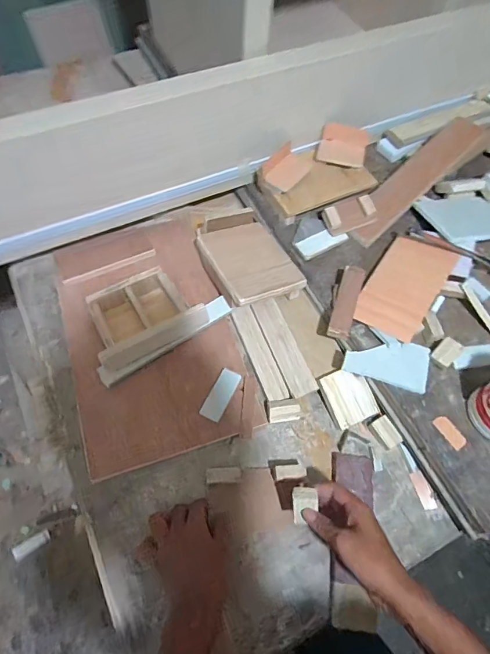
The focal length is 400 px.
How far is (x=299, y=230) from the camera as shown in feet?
2.26

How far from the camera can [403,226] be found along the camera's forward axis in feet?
2.32

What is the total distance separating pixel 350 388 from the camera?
1.933 ft

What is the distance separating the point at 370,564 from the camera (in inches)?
15.75

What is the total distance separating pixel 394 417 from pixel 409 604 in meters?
0.25

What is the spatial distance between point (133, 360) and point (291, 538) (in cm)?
32.5

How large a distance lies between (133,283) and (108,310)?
57mm

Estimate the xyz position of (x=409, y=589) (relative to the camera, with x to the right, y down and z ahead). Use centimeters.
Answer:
(15.8, 25.3, 38.4)

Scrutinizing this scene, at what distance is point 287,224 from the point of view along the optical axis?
684mm

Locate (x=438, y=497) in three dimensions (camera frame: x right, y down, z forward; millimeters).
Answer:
(267, 235, 548)

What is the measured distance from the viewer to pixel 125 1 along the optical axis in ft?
5.07

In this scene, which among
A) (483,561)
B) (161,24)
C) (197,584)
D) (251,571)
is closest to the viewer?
(197,584)

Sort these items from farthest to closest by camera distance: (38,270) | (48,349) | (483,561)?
(483,561) > (38,270) > (48,349)

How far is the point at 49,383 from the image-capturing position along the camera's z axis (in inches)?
23.56

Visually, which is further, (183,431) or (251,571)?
(183,431)

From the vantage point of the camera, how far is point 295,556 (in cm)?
51.4

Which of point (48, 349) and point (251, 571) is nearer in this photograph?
point (251, 571)

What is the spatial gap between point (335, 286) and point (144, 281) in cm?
30.6

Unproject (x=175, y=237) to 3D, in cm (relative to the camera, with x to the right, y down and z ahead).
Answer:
(-12.1, -15.5, 69.4)

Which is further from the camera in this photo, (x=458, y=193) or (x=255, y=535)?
(x=458, y=193)

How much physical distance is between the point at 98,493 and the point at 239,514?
0.621 feet

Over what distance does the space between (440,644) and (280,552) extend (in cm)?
21.1

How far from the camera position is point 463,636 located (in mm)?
348
